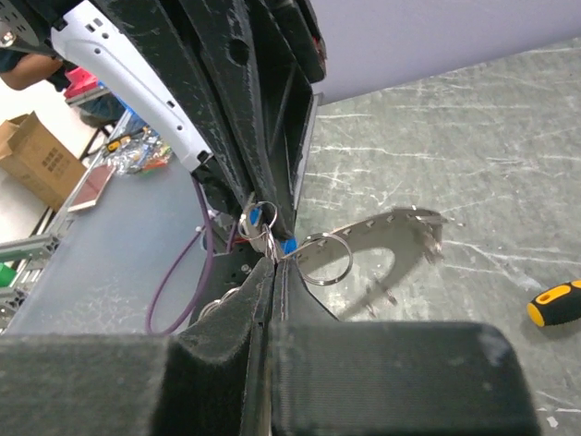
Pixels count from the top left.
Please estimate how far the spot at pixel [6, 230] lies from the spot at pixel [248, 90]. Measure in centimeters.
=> 284.0 cm
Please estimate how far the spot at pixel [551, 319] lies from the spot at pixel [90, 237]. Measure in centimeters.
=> 71.9 cm
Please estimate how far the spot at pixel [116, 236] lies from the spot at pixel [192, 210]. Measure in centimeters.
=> 15.9 cm
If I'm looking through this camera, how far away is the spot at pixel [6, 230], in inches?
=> 95.3 in
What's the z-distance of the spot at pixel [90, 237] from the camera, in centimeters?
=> 74.2 cm
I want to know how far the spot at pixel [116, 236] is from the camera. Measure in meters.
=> 0.709 m
